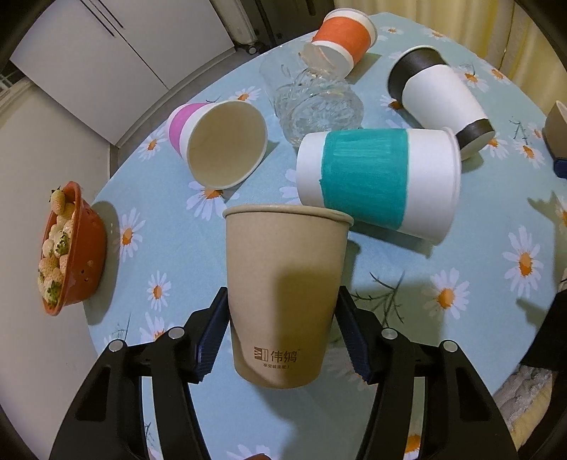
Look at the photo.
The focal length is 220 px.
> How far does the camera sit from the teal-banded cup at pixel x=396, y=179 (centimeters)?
Approximately 9.6 cm
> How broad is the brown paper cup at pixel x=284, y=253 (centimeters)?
Approximately 5.2 cm
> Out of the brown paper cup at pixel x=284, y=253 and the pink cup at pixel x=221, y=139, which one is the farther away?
The pink cup
